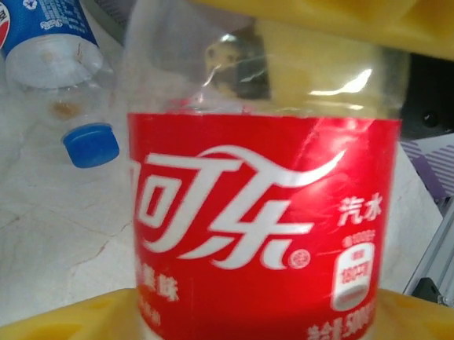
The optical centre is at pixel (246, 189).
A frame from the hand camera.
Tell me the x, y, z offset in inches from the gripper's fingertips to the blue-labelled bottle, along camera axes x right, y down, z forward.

(-4.7, -4.8, 3.4)

